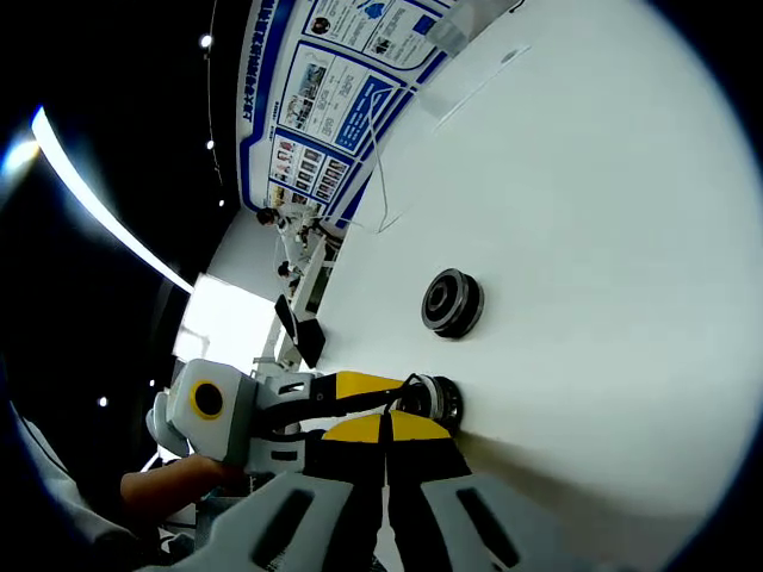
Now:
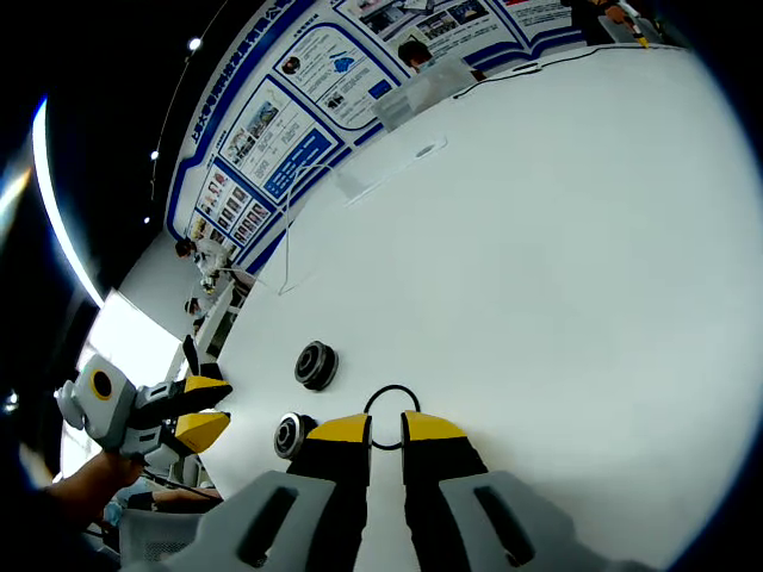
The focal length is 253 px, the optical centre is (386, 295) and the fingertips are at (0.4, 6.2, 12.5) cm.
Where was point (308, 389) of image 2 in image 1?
[442, 337]
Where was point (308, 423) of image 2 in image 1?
[446, 387]
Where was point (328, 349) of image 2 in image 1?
[469, 279]
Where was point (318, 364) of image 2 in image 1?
[460, 300]
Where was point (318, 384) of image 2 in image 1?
[459, 329]
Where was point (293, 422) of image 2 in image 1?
[425, 386]
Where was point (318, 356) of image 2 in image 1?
[459, 290]
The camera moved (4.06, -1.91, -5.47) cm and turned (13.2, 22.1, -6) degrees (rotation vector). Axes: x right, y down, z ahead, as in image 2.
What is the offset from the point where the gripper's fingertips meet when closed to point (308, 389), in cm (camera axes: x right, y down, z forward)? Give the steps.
In image 1: (442, 337)
Lens distortion: too large to triangulate
Depth ≈ 20.7 cm
Right of the camera ≈ -7.0 cm
Down from the camera ≈ 8.4 cm
From the fingertips = (right, down, depth) - fingertips = (-7.0, 8.4, 20.7) - (0.4, 6.2, 12.5) = (-7.4, 2.2, 8.2) cm
If I closed now, would that point be between the fingertips? no
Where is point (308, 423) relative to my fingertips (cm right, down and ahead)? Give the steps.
In image 1: (446, 387)
Lens distortion: too large to triangulate
Depth ≈ 17.5 cm
Right of the camera ≈ -6.2 cm
Down from the camera ≈ 10.2 cm
From the fingertips = (right, down, depth) - fingertips = (-6.2, 10.2, 17.5) - (0.4, 6.2, 12.5) = (-6.6, 4.0, 5.0) cm
If I closed now, would that point be between the fingertips? no
